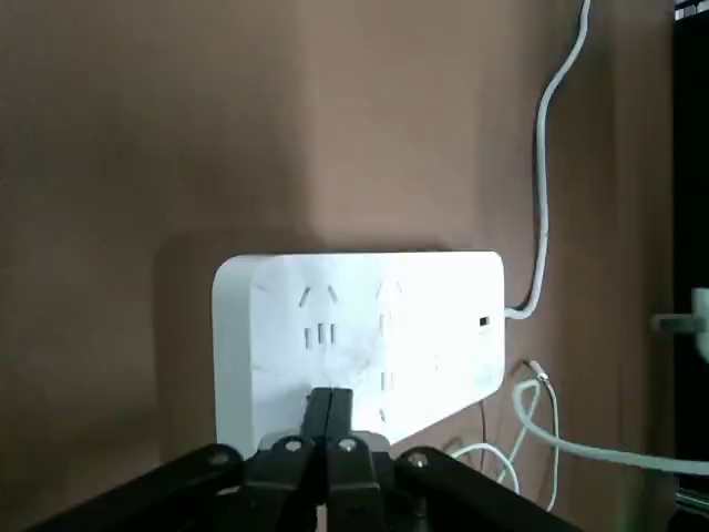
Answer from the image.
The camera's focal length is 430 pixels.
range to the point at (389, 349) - 18.8 centimeters.
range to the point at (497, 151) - 32.8 centimeters.
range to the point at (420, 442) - 25.7 centimeters.
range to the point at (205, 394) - 15.6 centimeters.
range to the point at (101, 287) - 13.2 centimeters.
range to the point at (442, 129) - 27.2 centimeters.
